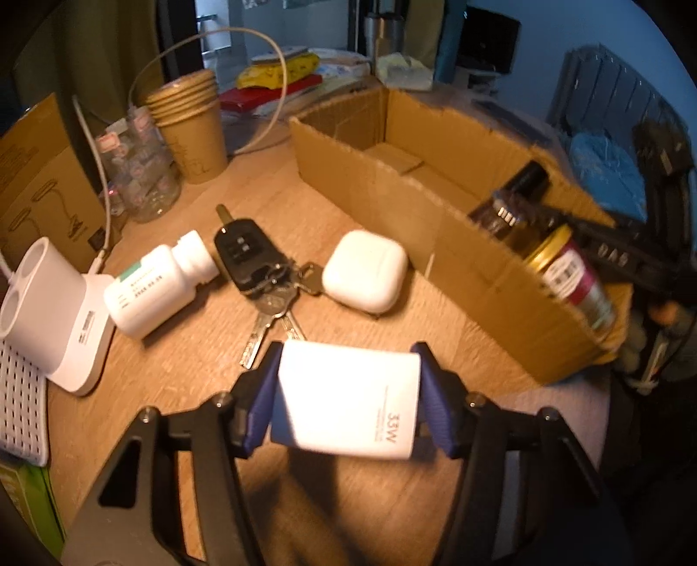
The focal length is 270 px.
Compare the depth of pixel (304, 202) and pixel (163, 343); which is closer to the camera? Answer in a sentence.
The nearer one is pixel (163, 343).
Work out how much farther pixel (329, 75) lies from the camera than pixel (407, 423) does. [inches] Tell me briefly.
Close to 12.7 inches.
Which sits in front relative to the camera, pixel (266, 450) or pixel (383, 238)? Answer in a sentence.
Pixel (266, 450) is nearer.
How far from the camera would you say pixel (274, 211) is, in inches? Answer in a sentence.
The depth is 8.3 inches.
